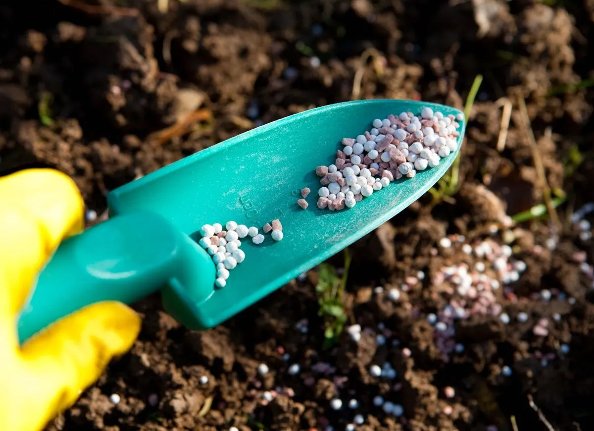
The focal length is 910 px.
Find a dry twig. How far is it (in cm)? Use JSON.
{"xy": [538, 164], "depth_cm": 52.3}
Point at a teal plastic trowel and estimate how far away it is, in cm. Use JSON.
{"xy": [225, 196], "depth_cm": 41.9}
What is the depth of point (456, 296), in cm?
47.0
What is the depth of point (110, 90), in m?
0.49
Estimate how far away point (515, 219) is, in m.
0.51
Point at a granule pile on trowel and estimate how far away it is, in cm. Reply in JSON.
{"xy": [385, 156], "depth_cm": 42.9}
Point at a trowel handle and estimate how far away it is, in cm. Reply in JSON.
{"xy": [116, 267], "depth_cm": 36.8}
